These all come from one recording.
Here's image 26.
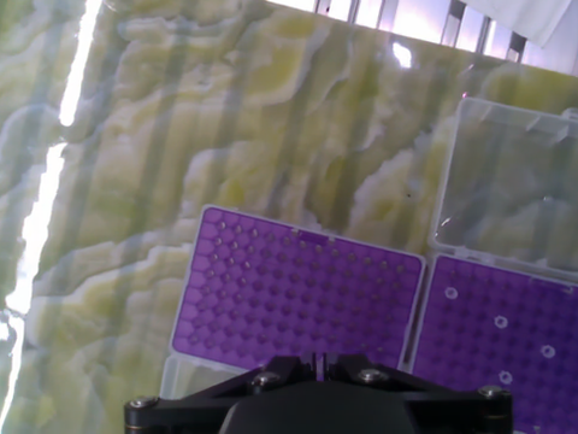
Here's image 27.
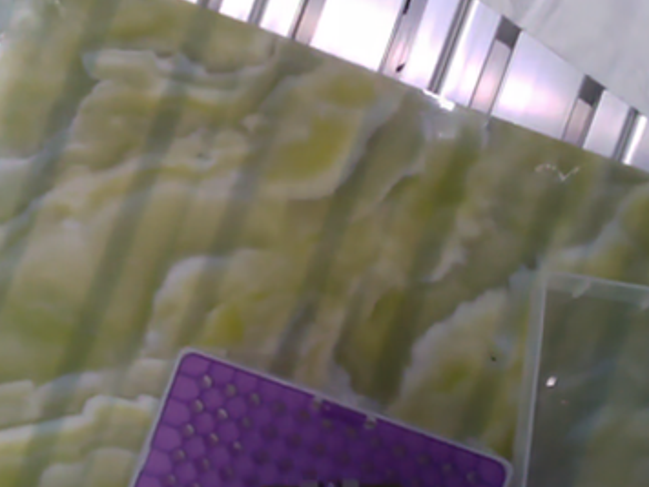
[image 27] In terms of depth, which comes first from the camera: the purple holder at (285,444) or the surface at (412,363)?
The purple holder at (285,444), it seems.
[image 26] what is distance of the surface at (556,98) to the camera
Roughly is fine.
I'd estimate 31 cm.
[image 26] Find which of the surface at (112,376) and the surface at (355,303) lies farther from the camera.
The surface at (112,376) is the more distant one.
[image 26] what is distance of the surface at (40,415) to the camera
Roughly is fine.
It's 36 cm away.
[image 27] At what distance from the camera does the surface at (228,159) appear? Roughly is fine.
I'd estimate 34 cm.
